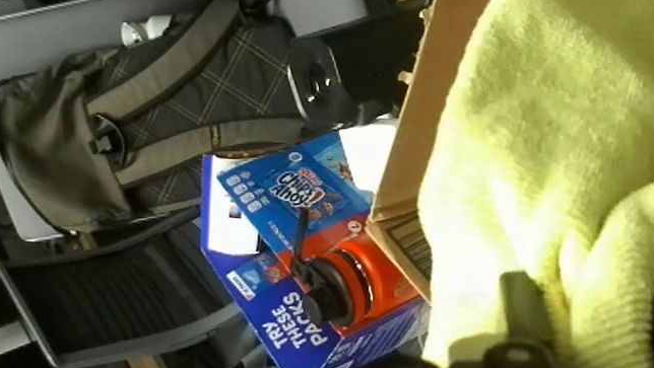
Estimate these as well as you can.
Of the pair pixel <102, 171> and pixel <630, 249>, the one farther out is pixel <102, 171>.
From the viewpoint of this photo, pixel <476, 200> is 0.164 m away.
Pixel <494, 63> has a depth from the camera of 0.170 m.
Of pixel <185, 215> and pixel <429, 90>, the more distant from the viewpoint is pixel <185, 215>.
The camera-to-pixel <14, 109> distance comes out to 1.486 m.
